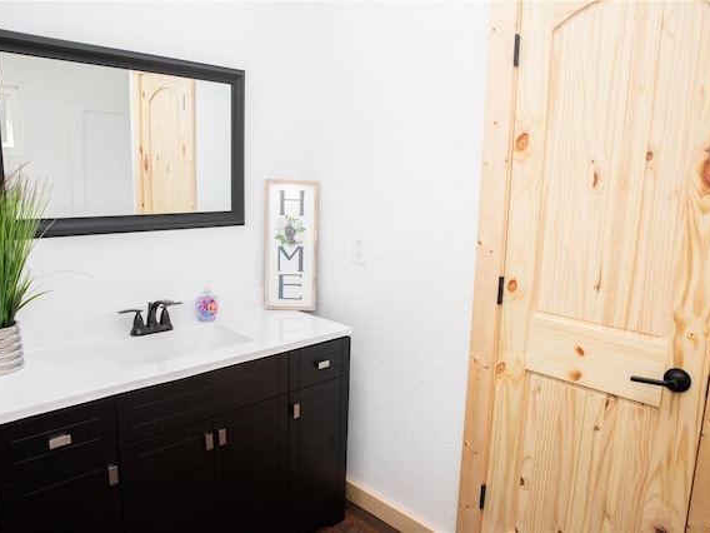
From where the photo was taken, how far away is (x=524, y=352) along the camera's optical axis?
1814 mm

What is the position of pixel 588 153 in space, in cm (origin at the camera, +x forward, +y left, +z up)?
(161, -70, 34)

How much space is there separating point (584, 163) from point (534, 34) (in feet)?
1.43

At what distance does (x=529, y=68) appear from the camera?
1.70 m

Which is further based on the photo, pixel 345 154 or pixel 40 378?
pixel 345 154

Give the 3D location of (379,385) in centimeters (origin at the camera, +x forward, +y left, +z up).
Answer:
(231, -10, -51)

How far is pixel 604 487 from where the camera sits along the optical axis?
65.7 inches

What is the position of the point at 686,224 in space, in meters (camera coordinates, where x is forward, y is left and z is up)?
(1.45, -0.89, 0.11)

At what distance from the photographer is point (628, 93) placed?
1519mm

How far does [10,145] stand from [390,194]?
132 cm

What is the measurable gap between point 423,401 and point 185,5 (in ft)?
5.86

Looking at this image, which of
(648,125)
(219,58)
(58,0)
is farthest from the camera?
(219,58)

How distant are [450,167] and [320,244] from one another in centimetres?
77

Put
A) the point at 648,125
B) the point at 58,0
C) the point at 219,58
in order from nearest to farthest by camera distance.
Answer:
the point at 648,125 → the point at 58,0 → the point at 219,58

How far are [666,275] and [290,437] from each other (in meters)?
1.38

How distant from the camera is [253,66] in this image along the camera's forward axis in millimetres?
2310

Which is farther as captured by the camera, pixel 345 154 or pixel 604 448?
pixel 345 154

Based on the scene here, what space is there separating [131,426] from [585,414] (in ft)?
4.55

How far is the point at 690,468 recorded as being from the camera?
1497 mm

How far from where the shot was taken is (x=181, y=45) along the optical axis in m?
2.07

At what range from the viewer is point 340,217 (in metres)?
2.38

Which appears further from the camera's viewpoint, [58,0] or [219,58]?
[219,58]

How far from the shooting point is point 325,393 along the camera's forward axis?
2.16m
